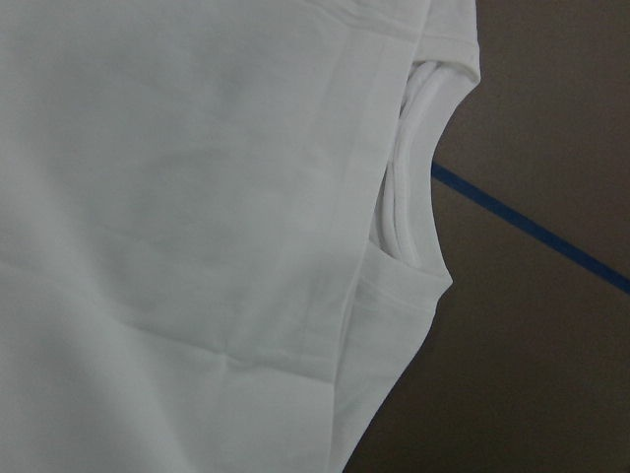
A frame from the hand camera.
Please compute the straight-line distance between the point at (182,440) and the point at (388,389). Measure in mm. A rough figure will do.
112
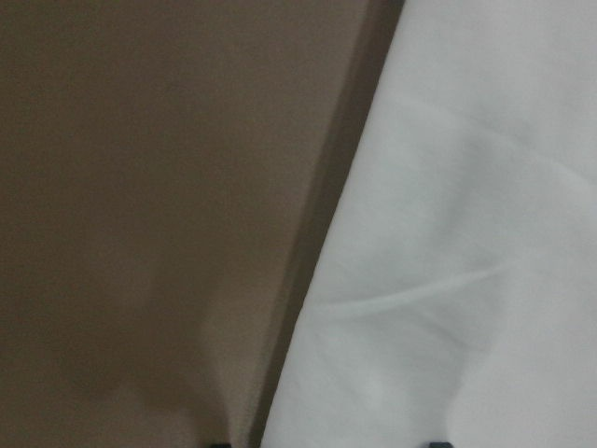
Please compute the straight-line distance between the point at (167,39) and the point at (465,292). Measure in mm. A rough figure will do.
133
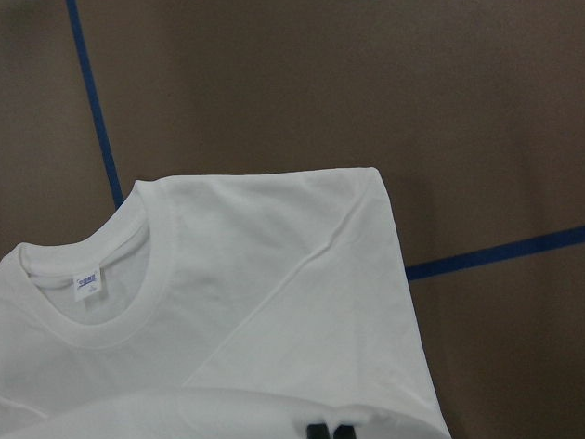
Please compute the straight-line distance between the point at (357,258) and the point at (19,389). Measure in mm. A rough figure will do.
354
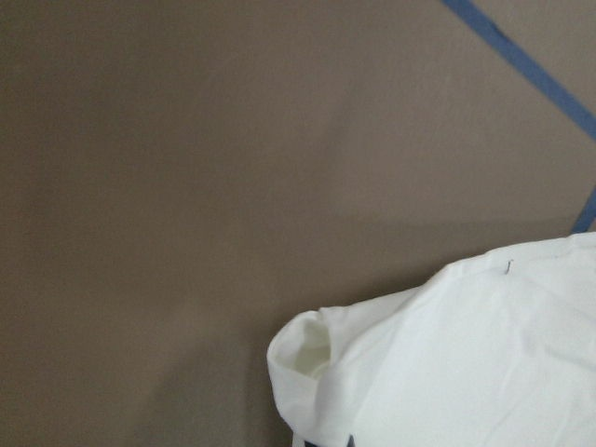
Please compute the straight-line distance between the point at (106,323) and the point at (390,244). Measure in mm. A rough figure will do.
137
